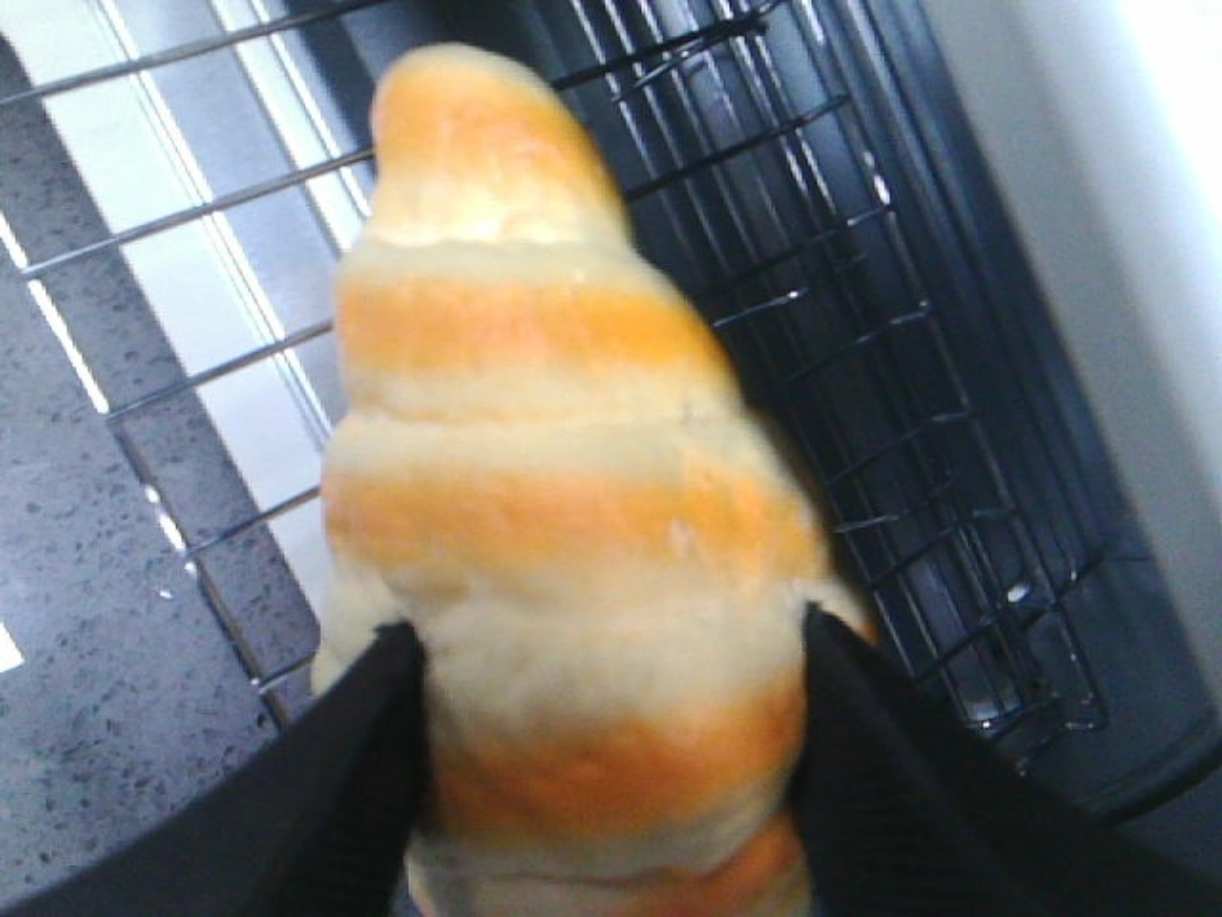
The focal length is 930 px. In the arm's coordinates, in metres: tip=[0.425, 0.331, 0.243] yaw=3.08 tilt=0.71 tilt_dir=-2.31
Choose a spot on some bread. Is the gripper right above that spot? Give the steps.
Bread: at (558, 488)
Spot straight below the gripper: (624, 692)
Gap right in the picture ≈ -0.014 m
Gap up in the picture ≈ 0.023 m
Picture right, in the arm's axes = (cos(yaw), sin(yaw)) = (cos(3.08), sin(3.08)) = (-0.998, 0.062)
Picture up, in the arm's axes = (-sin(yaw), cos(yaw)) = (-0.062, -0.998)
Move = gap right · picture right + gap up · picture up = -0.014 · (-0.998, 0.062) + 0.023 · (-0.062, -0.998) = (0.013, -0.024) m
Target = tip + move = (0.425, 0.331) + (0.013, -0.024) = (0.438, 0.307) m
Distance to move = √(0.013² + (-0.024)²) = 0.027 m
Lined up (within 0.02 m)? 0.027 ≥ 0.02, so no
